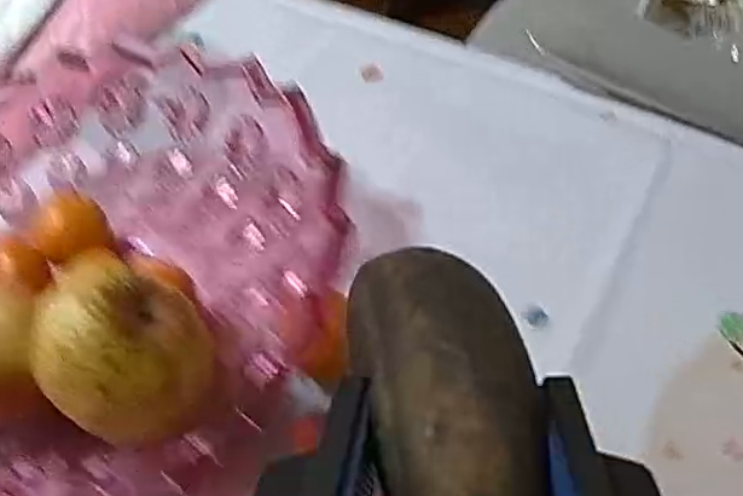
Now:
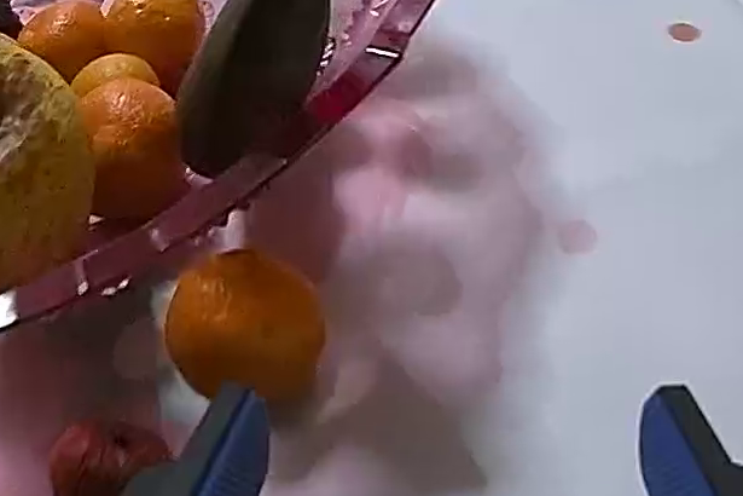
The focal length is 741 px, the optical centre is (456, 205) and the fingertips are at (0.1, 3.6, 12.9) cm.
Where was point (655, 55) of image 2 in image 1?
[362, 97]
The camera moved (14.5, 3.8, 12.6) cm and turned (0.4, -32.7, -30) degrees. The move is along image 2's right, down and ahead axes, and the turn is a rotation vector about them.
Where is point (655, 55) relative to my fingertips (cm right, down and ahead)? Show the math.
In image 1: (362, 97)
Lens distortion: small
Corrected for the turn = (362, 97) rotated by (-0.4, 32.7, 30) degrees = (865, 173)
Disparity in x = 865 - 655 = 210 px
Pixels from centre = 865 - 456 = 409 px
Depth = (focal length * move right - pixels from centre * move ahead) / disparity = (741 * 14.5 - 409 * 12.6) / 210 = (10744.5 - 5153.4) / 210 = 5591.1 / 210 = 26.6 cm
Right of the camera ≈ 7.5 cm
Down from the camera ≈ -5.6 cm
Offset = (right, down, depth) - fingertips = (7.5, -5.6, 26.6) - (0.1, 3.6, 12.9) = (7.4, -9.2, 13.7) cm
Would closing now pinch that exact spot? no
